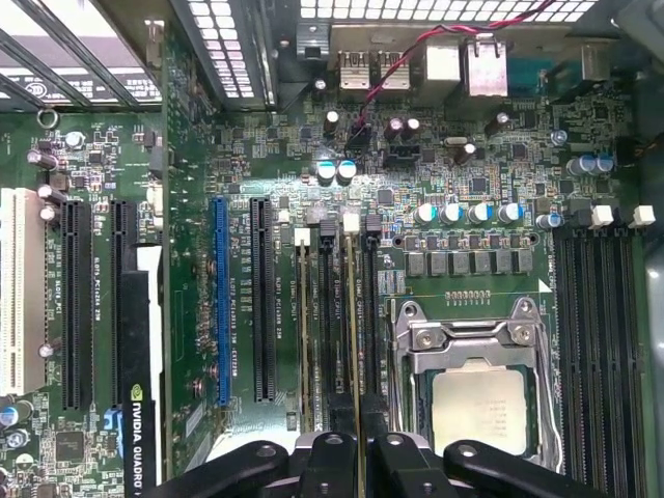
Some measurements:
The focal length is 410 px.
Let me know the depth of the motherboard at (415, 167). roughly 196 mm
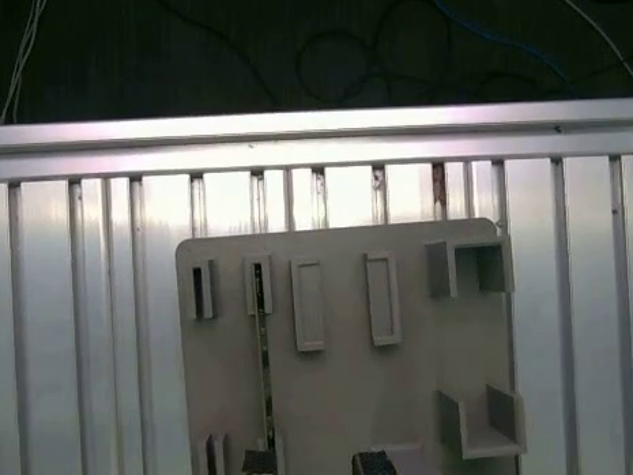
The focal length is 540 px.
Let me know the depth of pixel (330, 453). roughly 337 mm
